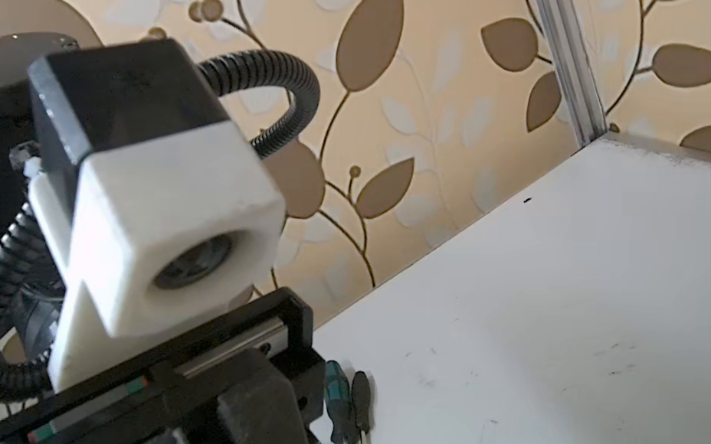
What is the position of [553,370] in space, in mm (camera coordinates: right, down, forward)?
(182, 130, 493)

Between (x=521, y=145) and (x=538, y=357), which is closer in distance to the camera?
(x=538, y=357)

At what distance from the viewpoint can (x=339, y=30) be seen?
69.0 cm

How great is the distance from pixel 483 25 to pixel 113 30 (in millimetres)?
500

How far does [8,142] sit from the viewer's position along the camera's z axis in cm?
15.0

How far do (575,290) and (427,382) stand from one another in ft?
0.59

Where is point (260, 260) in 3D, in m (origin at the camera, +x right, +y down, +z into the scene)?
(-0.020, 0.008, 0.108)

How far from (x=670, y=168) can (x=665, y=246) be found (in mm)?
143

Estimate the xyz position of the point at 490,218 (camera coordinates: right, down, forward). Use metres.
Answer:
(0.189, -0.005, 0.745)

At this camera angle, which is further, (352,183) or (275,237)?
(352,183)

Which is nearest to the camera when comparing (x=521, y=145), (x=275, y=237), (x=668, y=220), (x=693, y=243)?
(x=275, y=237)

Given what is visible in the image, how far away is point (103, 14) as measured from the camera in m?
0.60

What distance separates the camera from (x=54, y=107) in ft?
0.27

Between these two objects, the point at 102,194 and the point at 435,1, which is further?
the point at 435,1

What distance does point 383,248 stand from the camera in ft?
2.65

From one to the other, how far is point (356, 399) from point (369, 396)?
0.02 metres

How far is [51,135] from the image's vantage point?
0.08 meters

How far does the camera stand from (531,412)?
467mm

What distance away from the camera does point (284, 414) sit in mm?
137

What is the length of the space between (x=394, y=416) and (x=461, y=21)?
510 millimetres

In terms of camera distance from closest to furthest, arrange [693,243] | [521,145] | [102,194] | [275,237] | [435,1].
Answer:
[102,194]
[275,237]
[693,243]
[435,1]
[521,145]

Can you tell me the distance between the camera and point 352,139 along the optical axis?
0.74m

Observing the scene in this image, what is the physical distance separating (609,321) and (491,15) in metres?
0.44
